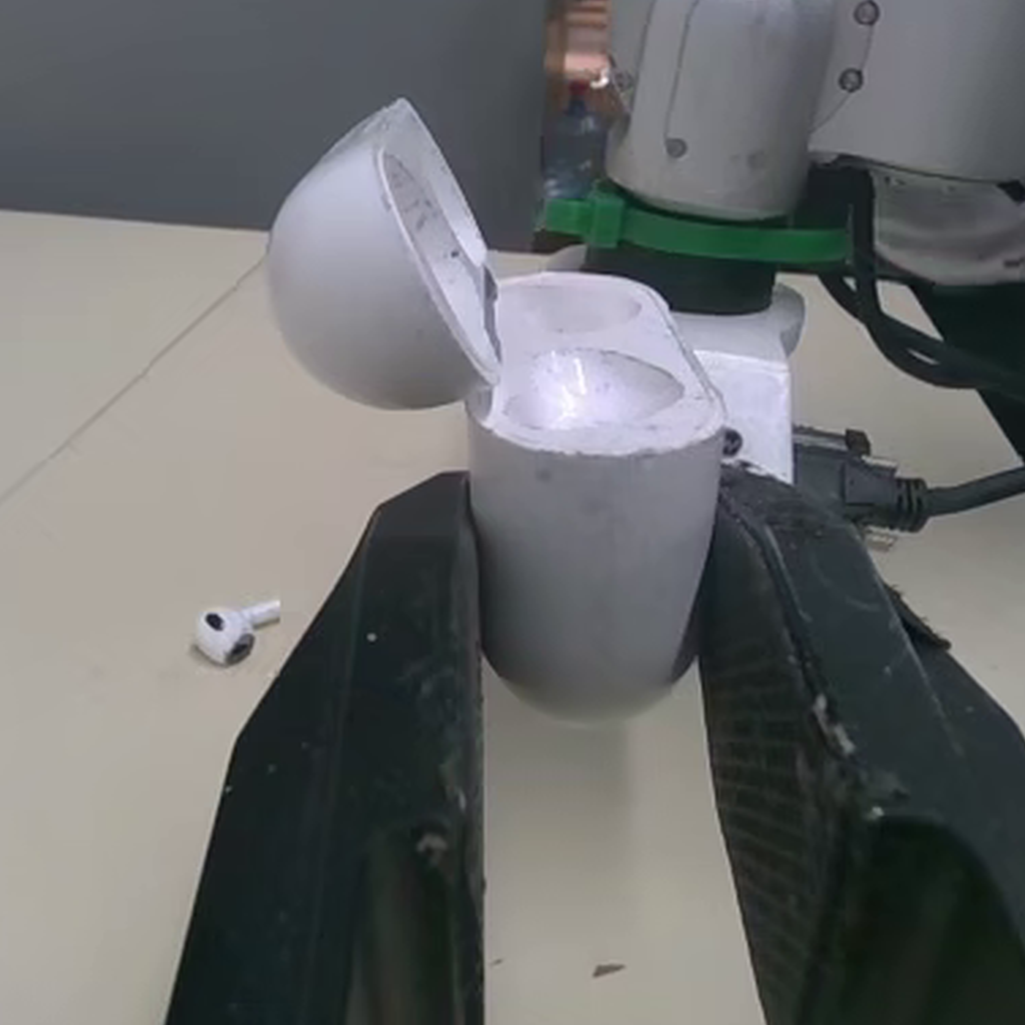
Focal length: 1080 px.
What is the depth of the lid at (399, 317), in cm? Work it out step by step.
Physical size: about 2.2 cm
Endpoints: (321, 161), (443, 404)
Size in the image = sqrt((443 - 321)^2 + (404 - 161)^2) = 272 px
Distance from the camera = focal length * physical size / size in the image = 1080 * 2.2 / 272 = 8.7 cm
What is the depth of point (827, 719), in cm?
6.3
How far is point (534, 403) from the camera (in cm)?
8.5
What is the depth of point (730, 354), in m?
0.245
